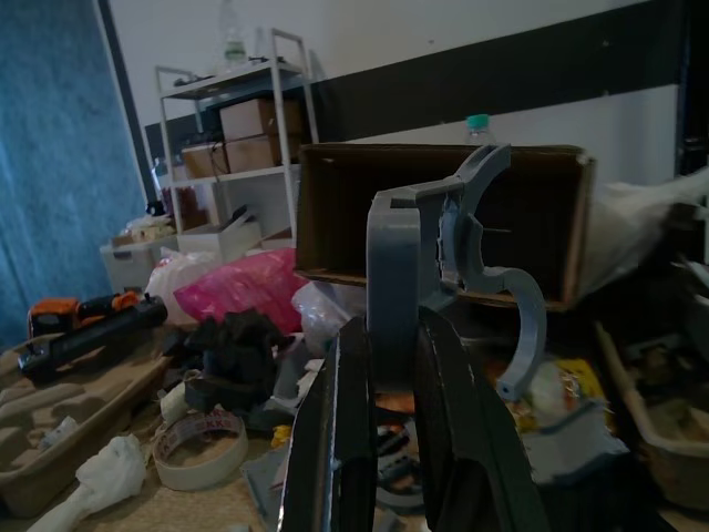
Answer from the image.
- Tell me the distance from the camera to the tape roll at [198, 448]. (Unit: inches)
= 16.3
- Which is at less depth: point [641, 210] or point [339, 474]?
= point [339, 474]
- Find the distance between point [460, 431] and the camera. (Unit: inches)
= 2.7
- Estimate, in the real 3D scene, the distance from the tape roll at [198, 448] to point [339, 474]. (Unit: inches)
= 16.0
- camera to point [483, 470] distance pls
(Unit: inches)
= 2.5
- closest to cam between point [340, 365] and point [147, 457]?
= point [340, 365]
